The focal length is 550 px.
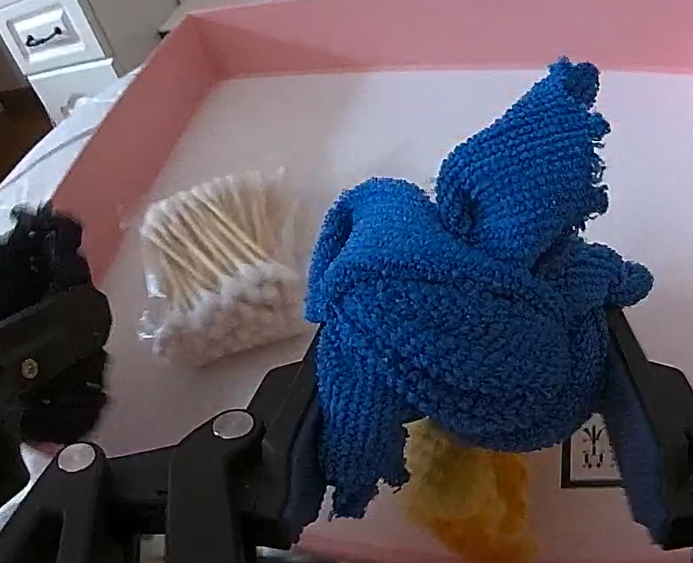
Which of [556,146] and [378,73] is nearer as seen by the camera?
[556,146]

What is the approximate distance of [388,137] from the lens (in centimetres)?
25.1

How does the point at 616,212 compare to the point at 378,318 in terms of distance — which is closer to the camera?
the point at 378,318

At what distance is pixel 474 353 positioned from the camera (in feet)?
0.274

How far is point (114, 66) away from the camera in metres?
1.019

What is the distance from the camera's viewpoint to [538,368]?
83 mm

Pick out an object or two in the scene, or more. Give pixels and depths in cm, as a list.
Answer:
- bunched blue knitted cloth (469, 285): 8.6 cm
- yellow sponge (478, 508): 11.3 cm

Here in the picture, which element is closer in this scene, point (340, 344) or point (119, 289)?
point (340, 344)

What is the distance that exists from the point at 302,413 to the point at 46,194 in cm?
28.9

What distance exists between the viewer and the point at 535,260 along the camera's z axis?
8.9 centimetres

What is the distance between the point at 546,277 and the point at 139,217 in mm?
228

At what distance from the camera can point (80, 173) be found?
0.239m

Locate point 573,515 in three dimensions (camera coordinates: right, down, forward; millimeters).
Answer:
(62, 72, 143)

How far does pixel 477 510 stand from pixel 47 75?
1.306 m

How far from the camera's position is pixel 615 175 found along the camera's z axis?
8.09 inches

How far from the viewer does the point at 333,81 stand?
0.289 m

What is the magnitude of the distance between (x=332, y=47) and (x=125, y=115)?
0.390ft

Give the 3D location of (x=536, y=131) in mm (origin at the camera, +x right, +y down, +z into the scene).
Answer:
(31, -25, 84)
